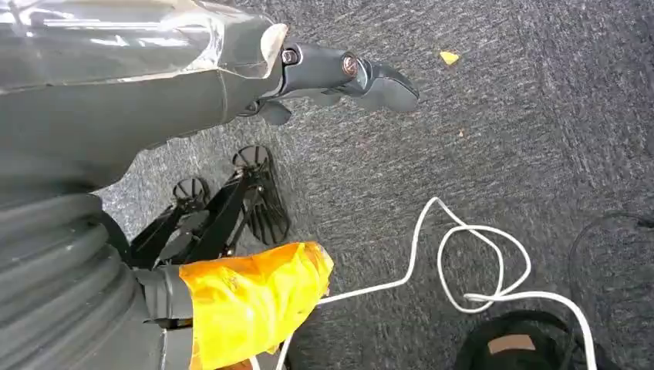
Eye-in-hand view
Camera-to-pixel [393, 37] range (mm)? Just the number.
715
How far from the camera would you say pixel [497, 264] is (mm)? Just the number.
672
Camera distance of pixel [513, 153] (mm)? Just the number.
655
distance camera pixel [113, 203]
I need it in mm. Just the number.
1008
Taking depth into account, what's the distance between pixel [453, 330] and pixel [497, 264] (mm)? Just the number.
173
